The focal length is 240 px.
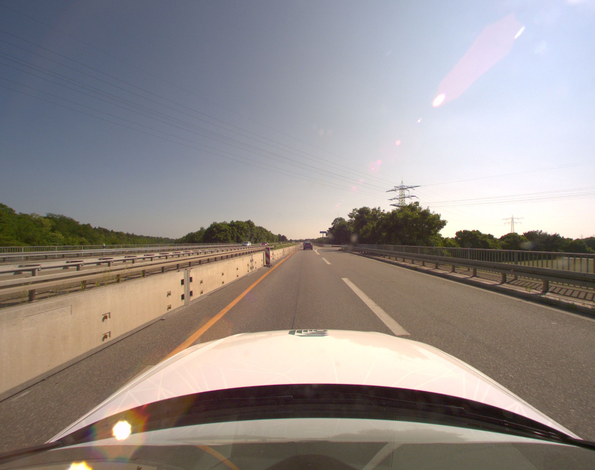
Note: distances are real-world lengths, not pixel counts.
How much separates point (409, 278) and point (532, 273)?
11.7 feet

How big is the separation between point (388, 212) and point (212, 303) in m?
27.1

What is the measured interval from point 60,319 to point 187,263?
12898 mm

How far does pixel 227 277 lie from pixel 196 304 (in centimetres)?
244

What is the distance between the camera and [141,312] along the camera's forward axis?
425cm

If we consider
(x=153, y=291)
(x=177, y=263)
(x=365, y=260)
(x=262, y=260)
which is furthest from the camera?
(x=365, y=260)

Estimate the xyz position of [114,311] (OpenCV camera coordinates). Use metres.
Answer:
(-2.80, 1.17, 3.72)

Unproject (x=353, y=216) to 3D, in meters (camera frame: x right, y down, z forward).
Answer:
(11.89, -3.86, 49.89)

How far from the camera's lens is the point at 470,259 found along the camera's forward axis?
34.4 feet

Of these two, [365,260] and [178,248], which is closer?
[365,260]

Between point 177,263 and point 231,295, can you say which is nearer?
point 231,295

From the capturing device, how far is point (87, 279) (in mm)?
7146

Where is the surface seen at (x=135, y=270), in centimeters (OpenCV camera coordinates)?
(-607, 131, 915)

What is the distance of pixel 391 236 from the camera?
1121 inches

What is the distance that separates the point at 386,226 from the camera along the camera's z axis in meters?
28.4

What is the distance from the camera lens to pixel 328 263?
15.8m

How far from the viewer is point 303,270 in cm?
1226

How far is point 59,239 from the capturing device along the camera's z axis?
82.0m

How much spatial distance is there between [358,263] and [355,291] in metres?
9.08

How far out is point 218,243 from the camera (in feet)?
200

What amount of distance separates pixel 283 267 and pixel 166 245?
31.6m

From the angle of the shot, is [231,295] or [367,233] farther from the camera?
[367,233]

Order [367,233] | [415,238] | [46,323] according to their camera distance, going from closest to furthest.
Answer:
[46,323]
[415,238]
[367,233]
